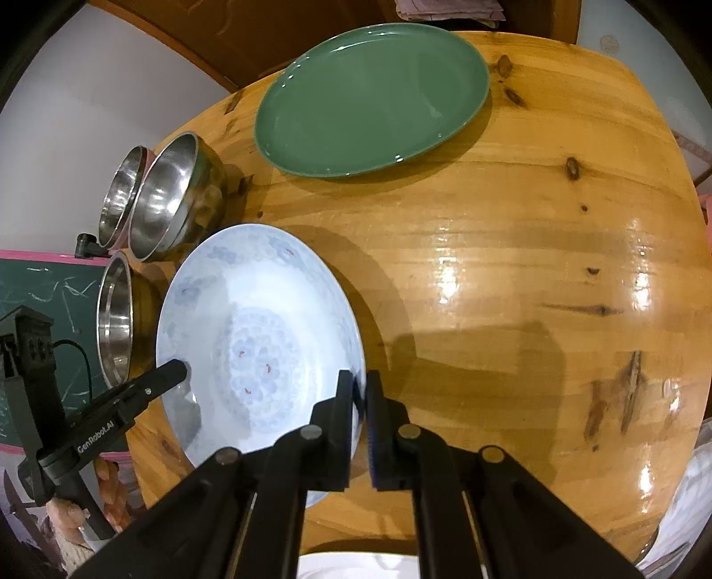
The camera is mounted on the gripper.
Which is closest to the camera between the spot at (182, 400) and the spot at (405, 345)?

the spot at (405, 345)

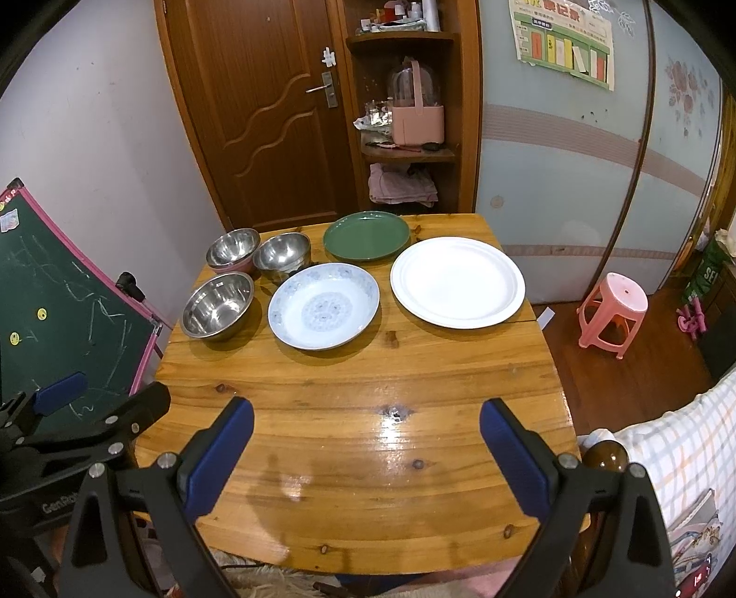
Which is closest to the camera between the spot at (313, 88) and the spot at (540, 396)?

the spot at (540, 396)

